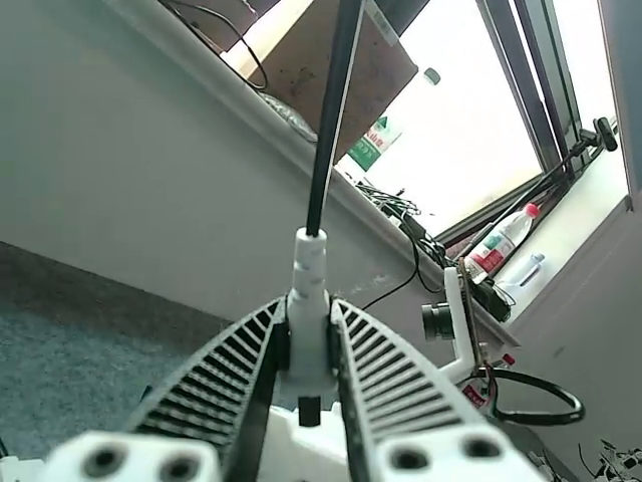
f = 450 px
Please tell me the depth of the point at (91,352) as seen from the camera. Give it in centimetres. about 39.8 centimetres
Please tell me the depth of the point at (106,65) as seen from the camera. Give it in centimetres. about 39.0 centimetres
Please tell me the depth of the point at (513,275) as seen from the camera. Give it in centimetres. about 118.8 centimetres
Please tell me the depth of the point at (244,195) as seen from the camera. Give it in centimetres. about 54.0 centimetres
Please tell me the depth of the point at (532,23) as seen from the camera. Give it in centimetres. about 97.8 centimetres
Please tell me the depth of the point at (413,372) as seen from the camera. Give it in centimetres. about 9.5 centimetres
